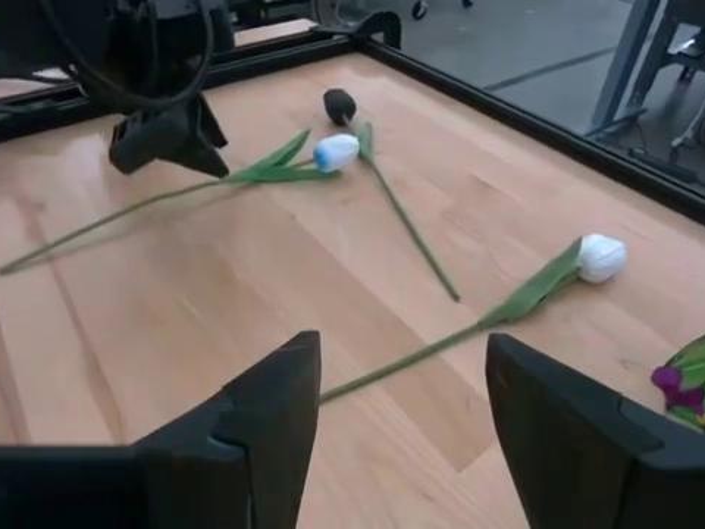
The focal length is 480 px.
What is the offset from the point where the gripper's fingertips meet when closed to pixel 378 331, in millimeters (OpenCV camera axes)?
(6, 29, 230)

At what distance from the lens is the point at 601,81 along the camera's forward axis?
2750mm

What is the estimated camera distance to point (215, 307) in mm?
354

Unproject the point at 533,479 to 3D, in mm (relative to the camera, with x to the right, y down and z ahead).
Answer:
(32, 38, 82)

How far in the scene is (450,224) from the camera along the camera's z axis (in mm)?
429

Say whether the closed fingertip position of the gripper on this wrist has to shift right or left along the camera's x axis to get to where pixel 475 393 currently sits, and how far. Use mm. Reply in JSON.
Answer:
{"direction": "right", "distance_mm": 66}

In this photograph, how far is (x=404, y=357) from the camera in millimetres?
320

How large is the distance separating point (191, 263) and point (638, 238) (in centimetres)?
38.8

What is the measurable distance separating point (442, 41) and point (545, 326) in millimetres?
3257

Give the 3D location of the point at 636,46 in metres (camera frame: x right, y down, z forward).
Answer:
(1.227, -0.942, 2.013)

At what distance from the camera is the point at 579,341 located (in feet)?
1.092

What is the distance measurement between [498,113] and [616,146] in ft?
6.553

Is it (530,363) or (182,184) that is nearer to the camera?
(530,363)

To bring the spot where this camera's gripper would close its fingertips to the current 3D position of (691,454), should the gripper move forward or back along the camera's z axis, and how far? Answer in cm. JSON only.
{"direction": "back", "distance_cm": 5.2}

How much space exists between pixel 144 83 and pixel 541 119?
0.423m

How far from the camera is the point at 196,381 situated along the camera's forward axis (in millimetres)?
308

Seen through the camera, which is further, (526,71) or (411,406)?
(526,71)

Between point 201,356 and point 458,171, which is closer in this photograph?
point 201,356

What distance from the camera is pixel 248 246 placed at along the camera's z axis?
0.404 meters

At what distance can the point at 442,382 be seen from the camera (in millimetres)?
308

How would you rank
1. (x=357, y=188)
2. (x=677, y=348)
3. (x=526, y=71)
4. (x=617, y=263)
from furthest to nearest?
(x=526, y=71)
(x=357, y=188)
(x=617, y=263)
(x=677, y=348)

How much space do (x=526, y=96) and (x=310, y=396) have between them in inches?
112.03

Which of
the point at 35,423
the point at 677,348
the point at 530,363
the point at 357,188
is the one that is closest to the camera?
the point at 530,363

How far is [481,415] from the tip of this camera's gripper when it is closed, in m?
0.208

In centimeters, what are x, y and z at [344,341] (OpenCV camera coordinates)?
(-0.6, 5.4, 33.2)

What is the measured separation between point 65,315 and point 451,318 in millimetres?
282

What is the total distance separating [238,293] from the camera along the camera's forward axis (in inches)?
14.35
